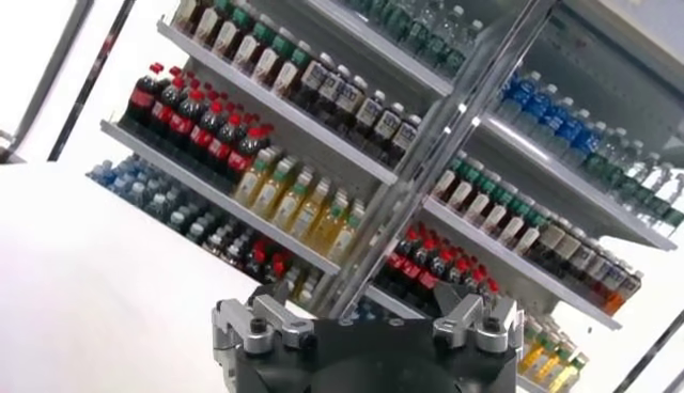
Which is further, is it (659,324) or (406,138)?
(659,324)

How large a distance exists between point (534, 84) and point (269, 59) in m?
0.903

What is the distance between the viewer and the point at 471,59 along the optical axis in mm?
1099

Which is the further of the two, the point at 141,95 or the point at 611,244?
the point at 611,244

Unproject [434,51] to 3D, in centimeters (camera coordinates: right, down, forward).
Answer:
(31.0, -50.5, 118.0)

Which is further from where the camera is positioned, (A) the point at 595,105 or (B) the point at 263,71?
(A) the point at 595,105

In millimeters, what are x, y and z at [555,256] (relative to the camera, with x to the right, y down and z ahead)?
(768, 197, 1262)

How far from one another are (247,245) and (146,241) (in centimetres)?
74.6

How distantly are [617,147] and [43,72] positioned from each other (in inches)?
99.09

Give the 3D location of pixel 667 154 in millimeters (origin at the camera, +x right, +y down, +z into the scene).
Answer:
(1293, -190, 1390)

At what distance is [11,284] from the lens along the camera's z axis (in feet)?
1.165

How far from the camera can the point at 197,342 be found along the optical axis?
43.1 cm

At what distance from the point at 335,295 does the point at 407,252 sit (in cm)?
28.7

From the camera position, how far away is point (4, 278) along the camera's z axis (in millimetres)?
357

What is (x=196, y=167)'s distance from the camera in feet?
3.804

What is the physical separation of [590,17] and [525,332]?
3.402ft

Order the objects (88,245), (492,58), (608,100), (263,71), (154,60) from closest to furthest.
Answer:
(88,245) < (492,58) < (263,71) < (608,100) < (154,60)

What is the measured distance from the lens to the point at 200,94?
120.8cm

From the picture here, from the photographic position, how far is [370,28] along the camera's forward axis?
3.656ft

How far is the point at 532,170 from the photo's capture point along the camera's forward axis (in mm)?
1360

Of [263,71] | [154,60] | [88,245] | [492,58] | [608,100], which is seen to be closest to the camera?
[88,245]

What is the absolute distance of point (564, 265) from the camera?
1.274 meters

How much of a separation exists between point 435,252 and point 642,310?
1.311m
